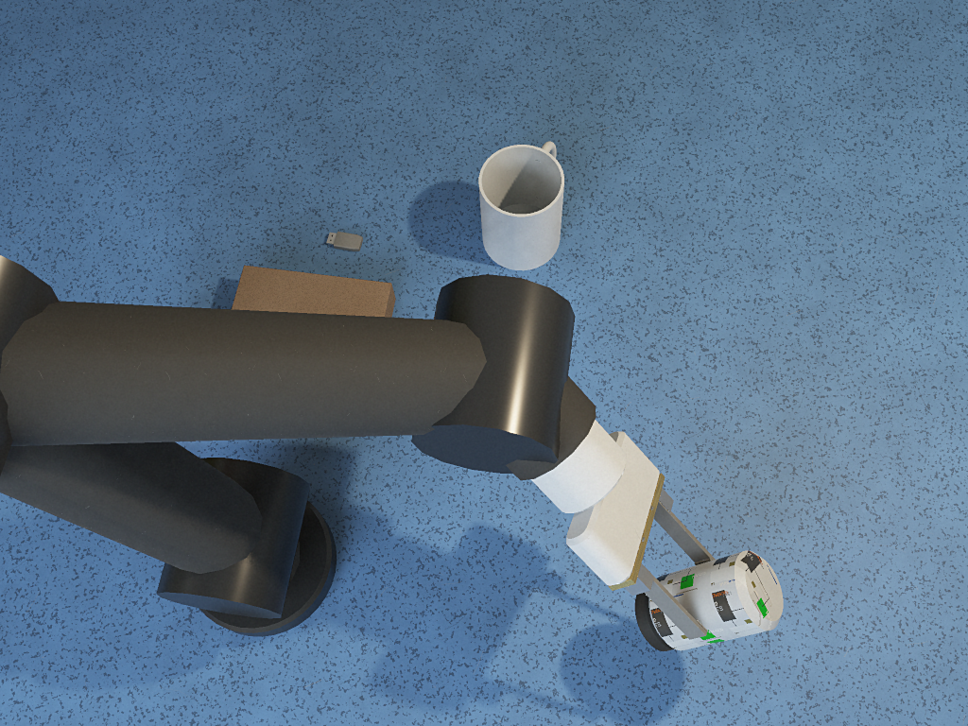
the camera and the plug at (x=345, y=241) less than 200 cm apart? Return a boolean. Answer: True
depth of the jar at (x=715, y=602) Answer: Roughly 75.0 cm.
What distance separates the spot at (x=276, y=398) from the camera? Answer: The spot at (x=276, y=398) sits about 57.8 cm away.
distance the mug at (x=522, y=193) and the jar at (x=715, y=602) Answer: I get 51.6 cm.
